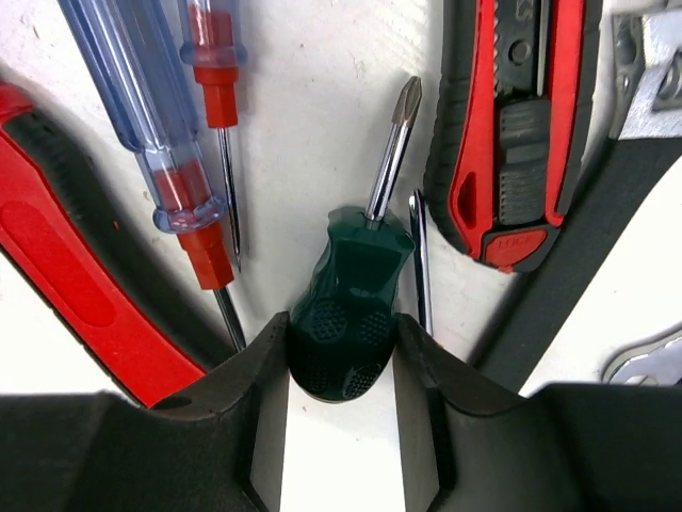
Seen from the camera, which is farther off, the thin bare shaft near (421, 257) or the red utility knife near (512, 129)? Farther: the thin bare shaft
Relative to the camera, is point (353, 447) nearer than the tabletop near (319, 117)? nope
How far apart, point to point, are the green screwdriver near (358, 272) and the red utility knife near (512, 129)? ~5.4 centimetres
What's the z-distance of point (345, 192) from the camera? I'd estimate 13.0 centimetres.
Please verify whether the lens is less than 7 centimetres from point (117, 149). nope
